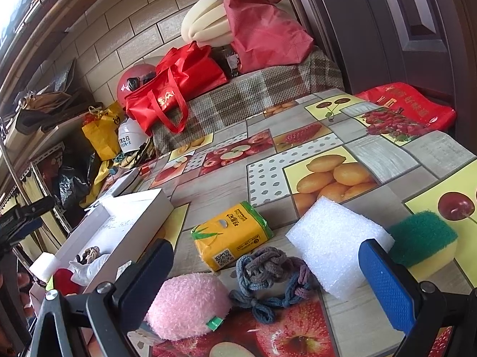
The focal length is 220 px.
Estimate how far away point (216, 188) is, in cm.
35.3
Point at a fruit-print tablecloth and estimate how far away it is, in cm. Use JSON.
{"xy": [340, 155], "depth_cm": 29.8}
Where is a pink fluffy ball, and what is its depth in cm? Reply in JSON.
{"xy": [187, 306], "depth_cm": 12.9}
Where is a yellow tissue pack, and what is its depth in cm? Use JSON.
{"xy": [230, 234], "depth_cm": 20.5}
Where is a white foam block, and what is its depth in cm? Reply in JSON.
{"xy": [335, 245], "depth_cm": 13.4}
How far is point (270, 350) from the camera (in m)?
0.12
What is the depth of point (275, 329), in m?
0.13
